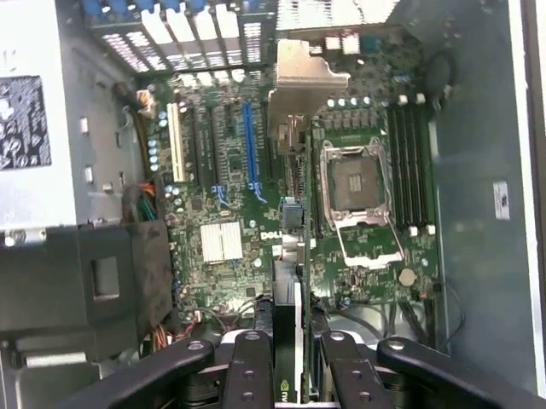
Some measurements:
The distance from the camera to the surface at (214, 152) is 14.9 inches.
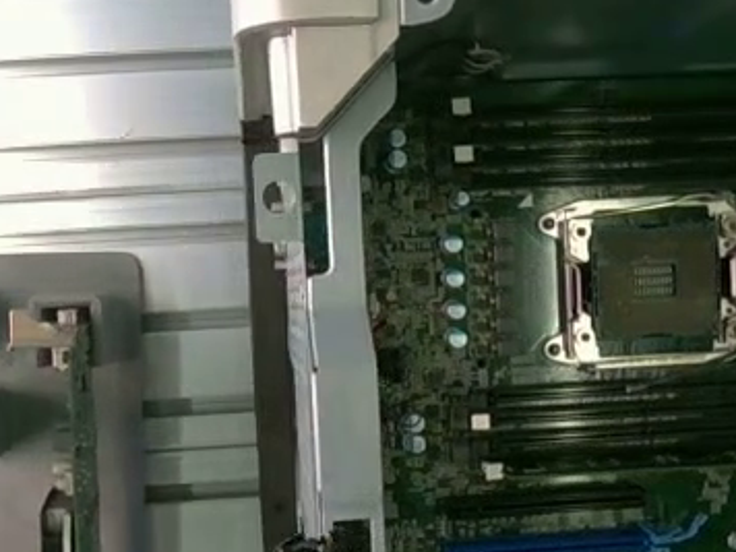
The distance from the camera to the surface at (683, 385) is 14.8 inches.
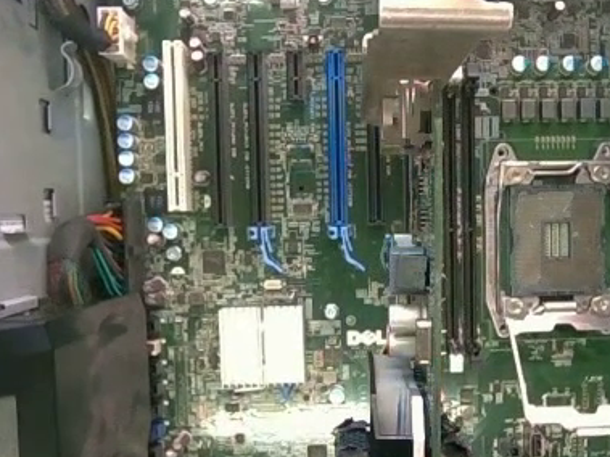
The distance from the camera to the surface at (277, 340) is 13.2 inches.
